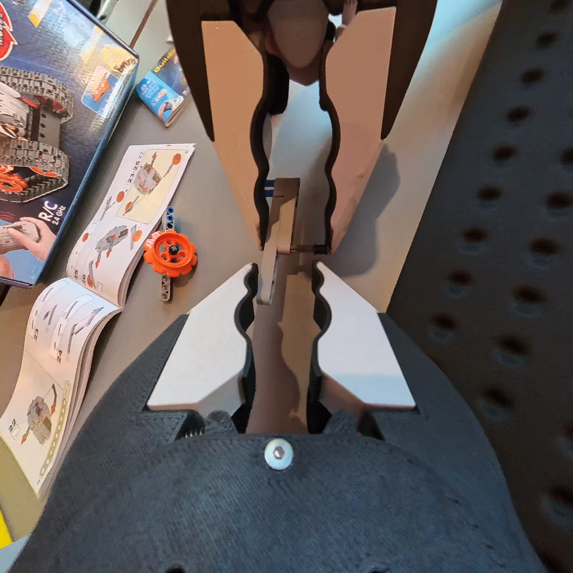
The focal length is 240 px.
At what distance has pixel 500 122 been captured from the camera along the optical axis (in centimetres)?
11.9

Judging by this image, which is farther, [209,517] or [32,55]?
[32,55]

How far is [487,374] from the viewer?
3.80 inches

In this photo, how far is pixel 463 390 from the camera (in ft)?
0.32

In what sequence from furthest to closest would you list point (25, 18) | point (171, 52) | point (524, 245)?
point (171, 52)
point (25, 18)
point (524, 245)

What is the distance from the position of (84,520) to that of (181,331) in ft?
0.17

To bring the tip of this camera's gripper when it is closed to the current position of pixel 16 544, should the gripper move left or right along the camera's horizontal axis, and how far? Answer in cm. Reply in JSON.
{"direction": "left", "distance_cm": 18.2}

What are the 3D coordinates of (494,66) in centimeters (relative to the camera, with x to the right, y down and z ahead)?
(11.1, -11.7, 12.8)

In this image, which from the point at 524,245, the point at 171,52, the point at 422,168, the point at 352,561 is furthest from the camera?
the point at 171,52

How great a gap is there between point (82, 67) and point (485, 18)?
0.39 metres

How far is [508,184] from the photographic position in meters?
0.11

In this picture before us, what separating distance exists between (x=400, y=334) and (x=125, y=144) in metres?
0.40

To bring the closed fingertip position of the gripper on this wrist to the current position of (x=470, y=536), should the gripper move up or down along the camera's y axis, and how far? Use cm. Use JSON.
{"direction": "down", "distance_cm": 5.6}

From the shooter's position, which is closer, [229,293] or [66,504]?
[66,504]

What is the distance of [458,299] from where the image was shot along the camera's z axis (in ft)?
0.35

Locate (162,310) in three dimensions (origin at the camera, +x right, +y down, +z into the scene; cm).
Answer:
(-10.9, 2.1, 21.3)

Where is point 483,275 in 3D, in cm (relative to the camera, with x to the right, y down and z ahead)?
(8.7, -0.5, 10.6)

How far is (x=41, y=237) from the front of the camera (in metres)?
0.28

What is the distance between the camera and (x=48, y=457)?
0.22 m

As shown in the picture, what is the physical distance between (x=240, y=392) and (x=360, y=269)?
10.7cm

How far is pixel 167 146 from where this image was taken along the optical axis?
0.27 m

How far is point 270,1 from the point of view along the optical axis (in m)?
0.09

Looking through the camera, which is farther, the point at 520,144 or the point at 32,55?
the point at 32,55

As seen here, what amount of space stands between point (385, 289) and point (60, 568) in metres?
0.15

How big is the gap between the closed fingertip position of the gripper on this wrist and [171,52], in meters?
0.38

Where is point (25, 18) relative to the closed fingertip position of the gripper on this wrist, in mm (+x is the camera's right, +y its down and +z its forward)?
(-268, -262, 95)

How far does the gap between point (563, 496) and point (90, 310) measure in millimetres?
324
